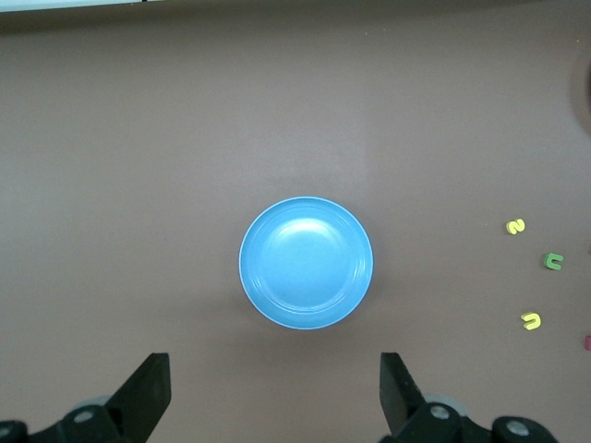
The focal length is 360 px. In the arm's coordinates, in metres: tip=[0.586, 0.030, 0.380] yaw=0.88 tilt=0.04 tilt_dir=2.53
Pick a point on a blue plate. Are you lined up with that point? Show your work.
Blue plate: at (307, 257)
Going straight down, the gripper lands at: (293, 255)
Offset right in the image ≈ 0.021 m
Offset up in the image ≈ -0.005 m
Image right, in the arm's axes = (cos(yaw), sin(yaw)) = (cos(0.88), sin(0.88)) = (0.637, 0.771)
Image up, in the arm's axes = (-sin(yaw), cos(yaw)) = (-0.771, 0.637)
Move = offset right × image right + offset up × image up = 0.021 × (0.637, 0.771) + (-0.005) × (-0.771, 0.637) = (0.017, 0.013) m
Target = tip + move = (0.586, 0.030) + (0.017, 0.013) = (0.603, 0.043) m
Distance to move = √(0.017² + 0.013²) = 0.021 m
Lined up (within 0.02 m)? 0.021 ≥ 0.02, so no
